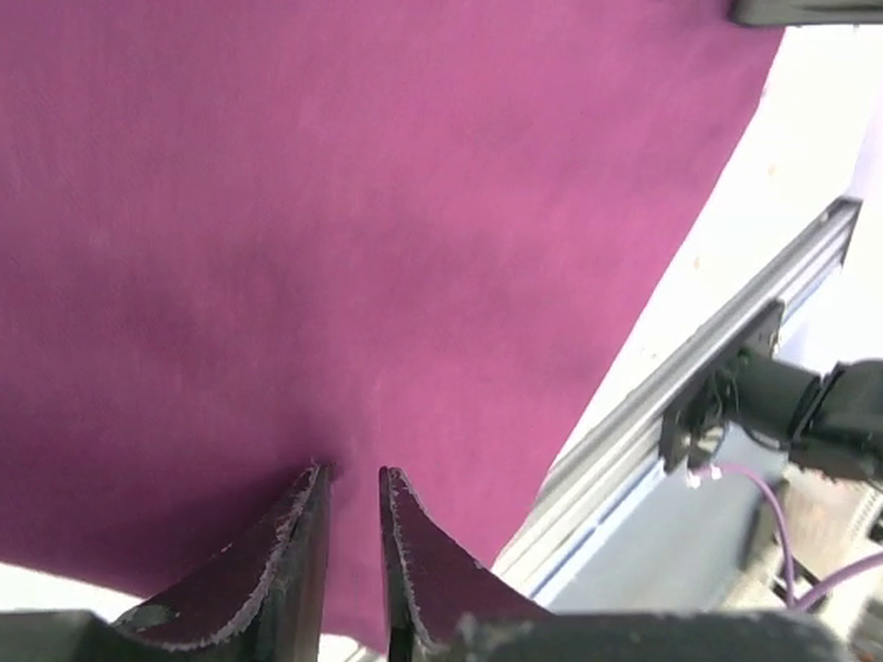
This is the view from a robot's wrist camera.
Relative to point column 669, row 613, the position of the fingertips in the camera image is higher.
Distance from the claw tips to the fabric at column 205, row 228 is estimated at 2.6 in.
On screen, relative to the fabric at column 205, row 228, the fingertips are lower.
